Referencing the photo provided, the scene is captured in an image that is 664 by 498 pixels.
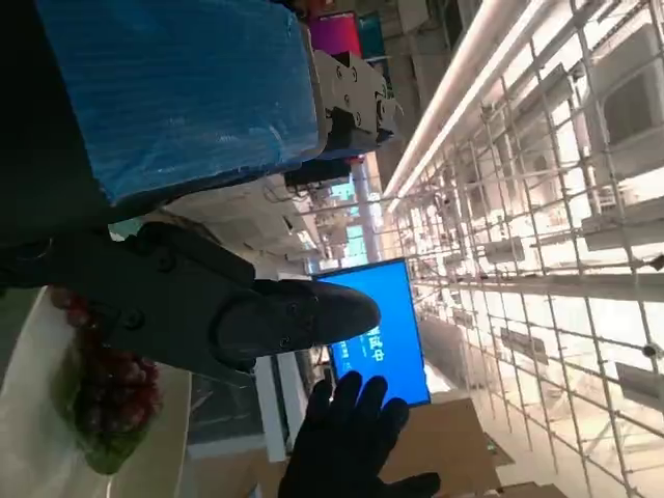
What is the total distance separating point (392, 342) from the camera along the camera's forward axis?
61.37 inches

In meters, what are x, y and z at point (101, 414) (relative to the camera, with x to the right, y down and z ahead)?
(-0.179, 0.127, 0.314)

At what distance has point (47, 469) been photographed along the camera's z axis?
28.3 cm

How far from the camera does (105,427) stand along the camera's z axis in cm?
31.3

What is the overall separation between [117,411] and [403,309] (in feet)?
4.337

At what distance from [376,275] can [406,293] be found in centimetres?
13.4

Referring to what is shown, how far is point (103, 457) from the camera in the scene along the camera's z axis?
0.314 metres

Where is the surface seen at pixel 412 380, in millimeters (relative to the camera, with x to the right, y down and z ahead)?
(315, 496, 1565)

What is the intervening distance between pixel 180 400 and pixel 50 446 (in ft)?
0.461

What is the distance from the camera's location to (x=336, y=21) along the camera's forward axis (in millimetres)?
2009

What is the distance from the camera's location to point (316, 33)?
2004 millimetres

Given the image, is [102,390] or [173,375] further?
[173,375]

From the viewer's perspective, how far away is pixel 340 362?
154.6 centimetres

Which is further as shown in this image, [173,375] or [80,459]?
[173,375]

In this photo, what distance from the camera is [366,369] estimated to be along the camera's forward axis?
155.3 cm

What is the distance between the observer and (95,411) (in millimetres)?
313

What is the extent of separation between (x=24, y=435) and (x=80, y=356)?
3.09 inches

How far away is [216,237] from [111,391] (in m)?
3.101

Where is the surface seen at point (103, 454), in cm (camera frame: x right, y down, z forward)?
(-17.7, 15.9, 31.4)

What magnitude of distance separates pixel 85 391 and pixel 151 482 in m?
0.113
